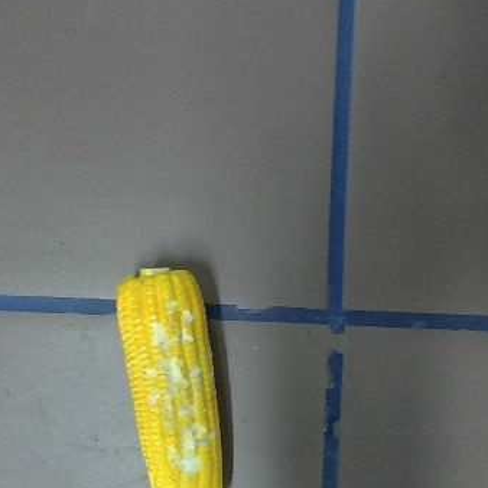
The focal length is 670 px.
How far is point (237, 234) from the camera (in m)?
0.420
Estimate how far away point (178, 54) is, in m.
0.410
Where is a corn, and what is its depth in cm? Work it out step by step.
Position in the image: (160, 306)
Edge pixels: (138, 423), (216, 411)
Apparent span = √((216 − 138)² + (423 − 411)²) = 79 px
Physical span ≈ 4.6 cm
Distance from the camera = focal length × physical span ÷ apparent span = 670 × 4.6 ÷ 79 = 39.0 cm
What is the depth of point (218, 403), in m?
0.430
